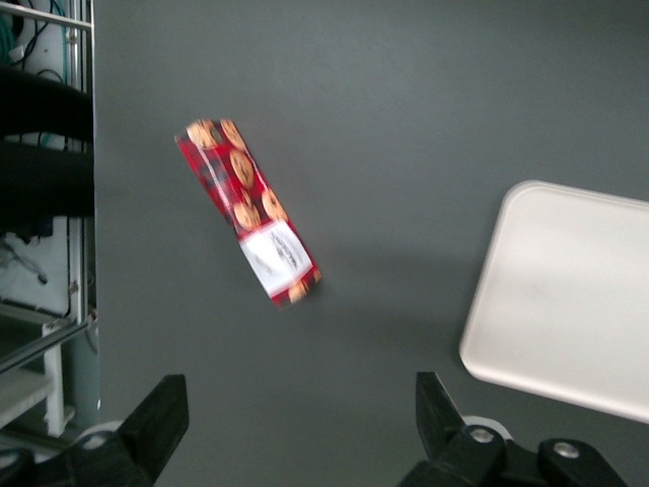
Operator: What's the range from the camera to point x=322, y=351? A rough figure will do.
Robot: Roughly 544 mm.
Operator: Along the viewing direction, how far away is point x=617, y=141? A rough figure will do.
Robot: Roughly 422 mm.
Operator: Distance of point x=414, y=379 from the lens? A rough figure will do.
Robot: Roughly 530 mm.
Operator: Estimate the real-world distance between point x=364, y=108 and point x=342, y=39. A rough figure will do.
Robot: Roughly 80 mm.
